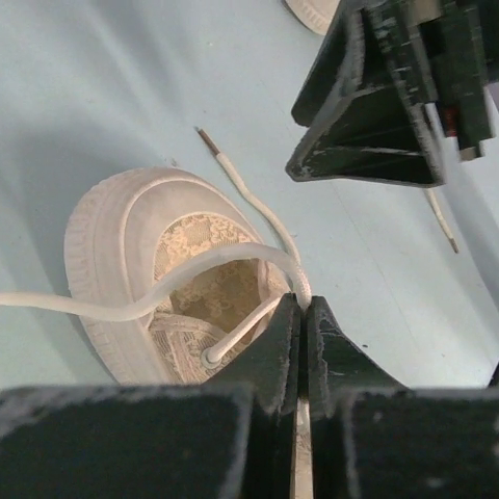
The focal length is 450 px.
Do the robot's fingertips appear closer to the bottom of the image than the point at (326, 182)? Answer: yes
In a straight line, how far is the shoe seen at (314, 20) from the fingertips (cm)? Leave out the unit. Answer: 31.2
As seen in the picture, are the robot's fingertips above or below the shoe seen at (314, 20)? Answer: below
